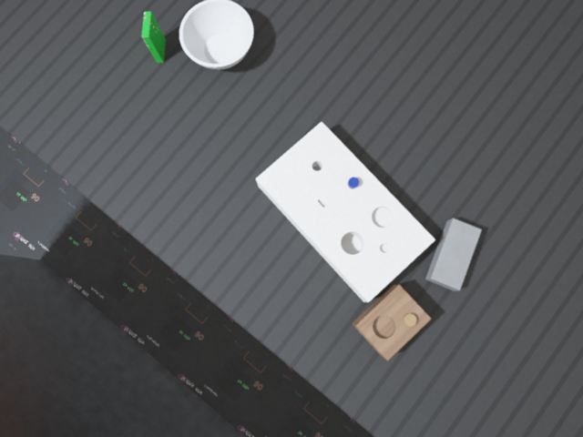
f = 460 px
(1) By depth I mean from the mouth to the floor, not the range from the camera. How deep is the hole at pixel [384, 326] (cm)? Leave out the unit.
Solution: 0.9
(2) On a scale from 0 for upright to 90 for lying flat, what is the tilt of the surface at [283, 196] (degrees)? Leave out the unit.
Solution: 90
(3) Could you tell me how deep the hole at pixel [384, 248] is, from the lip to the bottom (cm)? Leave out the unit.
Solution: 0.7
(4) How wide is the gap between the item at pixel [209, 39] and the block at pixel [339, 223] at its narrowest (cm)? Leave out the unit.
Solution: 13.3
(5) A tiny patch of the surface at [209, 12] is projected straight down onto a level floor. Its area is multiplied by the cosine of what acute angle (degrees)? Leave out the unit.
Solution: 68
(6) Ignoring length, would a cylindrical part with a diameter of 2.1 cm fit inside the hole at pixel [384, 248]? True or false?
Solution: false
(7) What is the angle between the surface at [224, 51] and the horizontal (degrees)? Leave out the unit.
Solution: 0
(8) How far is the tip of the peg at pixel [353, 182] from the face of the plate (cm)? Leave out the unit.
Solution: 0.9
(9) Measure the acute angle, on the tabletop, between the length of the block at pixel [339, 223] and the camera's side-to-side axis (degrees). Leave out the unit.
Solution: 48
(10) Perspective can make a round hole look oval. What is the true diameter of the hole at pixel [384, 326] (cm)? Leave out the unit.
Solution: 2.7
